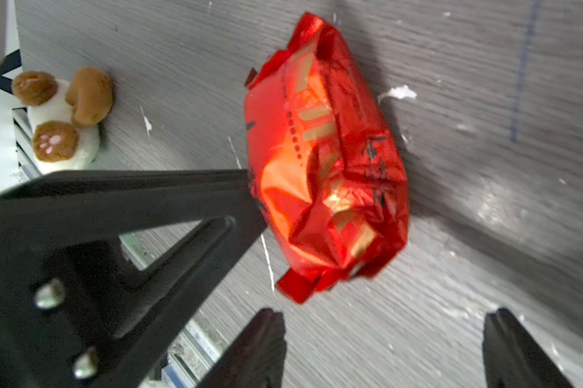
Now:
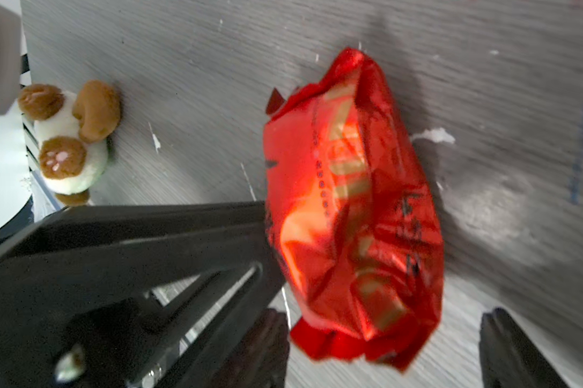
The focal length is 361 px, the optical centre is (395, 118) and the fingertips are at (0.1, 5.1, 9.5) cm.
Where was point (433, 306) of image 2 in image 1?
[400, 230]
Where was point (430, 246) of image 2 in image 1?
[395, 183]
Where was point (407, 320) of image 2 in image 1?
[377, 242]
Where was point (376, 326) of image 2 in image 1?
[350, 252]
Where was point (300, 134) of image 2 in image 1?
[273, 93]
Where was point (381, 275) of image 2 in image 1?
[353, 210]
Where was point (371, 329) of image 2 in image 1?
[346, 255]
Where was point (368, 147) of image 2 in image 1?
[331, 93]
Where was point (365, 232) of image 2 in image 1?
[337, 175]
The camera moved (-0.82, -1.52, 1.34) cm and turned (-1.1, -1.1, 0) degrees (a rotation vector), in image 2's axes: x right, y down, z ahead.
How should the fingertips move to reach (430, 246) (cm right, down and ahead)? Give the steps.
In image 1: (395, 183)
Lens distortion: small
With the camera's turn undone = (395, 183) rotated by (1.1, 1.1, 0) degrees = (402, 176)
Parallax in y = 176 - 246 = -70 px
Pixels from centre = 176 - 118 = 58 px
Depth = (focal length * move down - pixels from centre * move ahead) / parallax = (361 * (-1.52) - 58 * 1.34) / (-70) = (-548.72 - 77.72) / (-70) = -626.44 / (-70) = 8.9 cm
Right of the camera ~ 0.9 cm
Down from the camera ~ 3.0 cm
From the fingertips = (right, down, depth) - fingertips = (0.9, 3.0, 8.9) - (0.1, 5.1, 9.5) = (0.8, -2.1, -0.6) cm
Between the fingers? no
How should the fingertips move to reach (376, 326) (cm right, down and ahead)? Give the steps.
In image 1: (350, 252)
Lens distortion: small
With the camera's turn undone = (350, 252) rotated by (1.1, 1.1, 0) degrees = (357, 244)
Parallax in y = 244 - 326 = -82 px
Pixels from centre = 244 - 118 = 126 px
Depth = (focal length * move down - pixels from centre * move ahead) / parallax = (361 * (-1.52) - 126 * 1.34) / (-82) = (-548.72 - 168.84) / (-82) = -717.56 / (-82) = 8.8 cm
Right of the camera ~ -0.4 cm
Down from the camera ~ 4.7 cm
From the fingertips = (right, down, depth) - fingertips = (-0.4, 4.7, 8.8) - (0.1, 5.1, 9.5) = (-0.5, -0.4, -0.7) cm
Between the fingers? yes
